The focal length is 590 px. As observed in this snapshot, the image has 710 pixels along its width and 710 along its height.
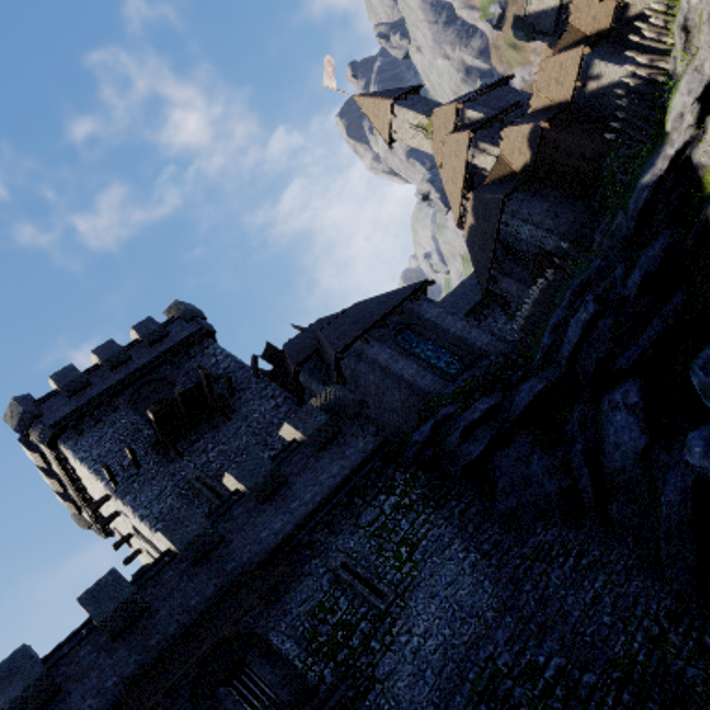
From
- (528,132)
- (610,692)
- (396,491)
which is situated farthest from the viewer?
(528,132)

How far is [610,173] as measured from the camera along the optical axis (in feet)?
94.1

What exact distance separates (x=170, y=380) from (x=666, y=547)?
26282 millimetres

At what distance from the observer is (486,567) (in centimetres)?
2063

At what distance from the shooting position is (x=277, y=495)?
22.4m

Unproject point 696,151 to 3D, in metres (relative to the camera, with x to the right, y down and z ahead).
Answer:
(12.72, -7.58, 21.09)

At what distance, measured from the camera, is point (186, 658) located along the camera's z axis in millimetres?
18008

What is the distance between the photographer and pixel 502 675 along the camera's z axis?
17860 millimetres

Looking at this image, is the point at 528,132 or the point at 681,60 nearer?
the point at 681,60

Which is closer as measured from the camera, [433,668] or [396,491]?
[433,668]

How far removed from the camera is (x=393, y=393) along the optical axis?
26620mm

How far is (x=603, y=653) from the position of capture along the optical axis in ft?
58.9

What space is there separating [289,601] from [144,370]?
61.2 ft

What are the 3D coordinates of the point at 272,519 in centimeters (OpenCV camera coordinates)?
(-289, 588, 2170)

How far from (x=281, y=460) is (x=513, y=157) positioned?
22.1 metres

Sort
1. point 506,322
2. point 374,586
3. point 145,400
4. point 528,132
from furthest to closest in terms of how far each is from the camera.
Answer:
point 506,322
point 145,400
point 528,132
point 374,586

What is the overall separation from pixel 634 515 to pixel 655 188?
12.3 meters

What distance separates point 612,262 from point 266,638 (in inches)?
736

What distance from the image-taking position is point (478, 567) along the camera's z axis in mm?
20634

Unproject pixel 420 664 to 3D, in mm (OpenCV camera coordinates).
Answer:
(2104, 9621, 18579)

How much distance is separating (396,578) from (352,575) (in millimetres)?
1532

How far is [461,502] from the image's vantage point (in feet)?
73.3

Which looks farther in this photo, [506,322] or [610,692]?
[506,322]
